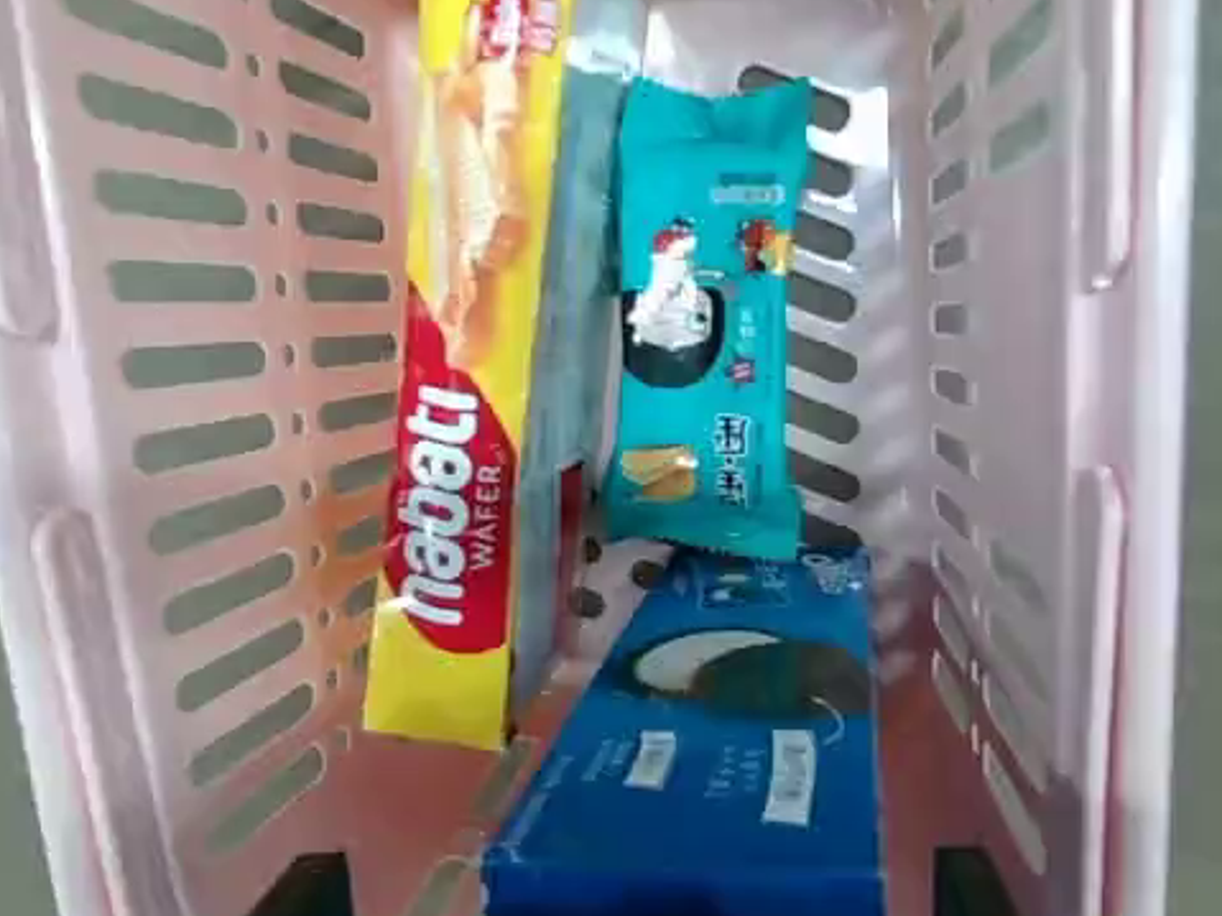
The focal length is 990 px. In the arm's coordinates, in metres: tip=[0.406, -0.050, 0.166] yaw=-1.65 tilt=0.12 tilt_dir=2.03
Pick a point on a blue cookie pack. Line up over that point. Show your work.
Blue cookie pack: pixel (705, 840)
Going straight down, the gripper lands at: (653, 855)
Gap right in the image ≈ 0.009 m
Gap up in the image ≈ 0.008 m
Image right, in the arm's axes = (cos(yaw), sin(yaw)) = (cos(-1.65), sin(-1.65)) = (-0.079, -0.997)
Image up, in the arm's axes = (-sin(yaw), cos(yaw)) = (0.997, -0.079)
Move = gap right * image right + gap up * image up = 0.009 * (-0.079, -0.997) + 0.008 * (0.997, -0.079) = (0.007, -0.010) m
Target = tip + move = (0.406, -0.050) + (0.007, -0.010) = (0.413, -0.060) m
Distance to move = sqrt(0.007^2 + (-0.010)^2) = 0.012 m
Lined up already (within 0.02 m)? 0.012 < 0.02, so yes
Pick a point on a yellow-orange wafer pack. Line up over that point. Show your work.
Yellow-orange wafer pack: pixel (478, 404)
Going straight down, the gripper lands at: (653, 855)
Gap right in the image ≈ -0.046 m
Gap up in the image ≈ 0.067 m
Image right, in the arm's axes = (cos(yaw), sin(yaw)) = (cos(-1.65), sin(-1.65)) = (-0.079, -0.997)
Image up, in the arm's axes = (-sin(yaw), cos(yaw)) = (0.997, -0.079)
Move = gap right * image right + gap up * image up = -0.046 * (-0.079, -0.997) + 0.067 * (0.997, -0.079) = (0.070, 0.041) m
Target = tip + move = (0.406, -0.050) + (0.070, 0.041) = (0.476, -0.009) m
Distance to move = sqrt(0.070^2 + 0.041^2) = 0.081 m
Lined up already (within 0.02 m)? 0.081 >= 0.02, so no
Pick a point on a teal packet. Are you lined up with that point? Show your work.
Teal packet: pixel (705, 353)
Going straight down, the gripper lands at: (653, 855)
Gap right in the image ≈ -0.005 m, after correcting for the viewing angle (in raw pixels, the point is right of the landing spot)
Gap up in the image ≈ 0.075 m
Image right, in the arm's axes = (cos(yaw), sin(yaw)) = (cos(-1.65), sin(-1.65)) = (-0.079, -0.997)
Image up, in the arm's axes = (-sin(yaw), cos(yaw)) = (0.997, -0.079)
Move = gap right * image right + gap up * image up = -0.005 * (-0.079, -0.997) + 0.075 * (0.997, -0.079) = (0.075, -0.001) m
Target = tip + move = (0.406, -0.050) + (0.075, -0.001) = (0.481, -0.051) m
Distance to move = sqrt(0.075^2 + (-0.001)^2) = 0.075 m
Lined up (within 0.02 m)? 0.075 >= 0.02, so no
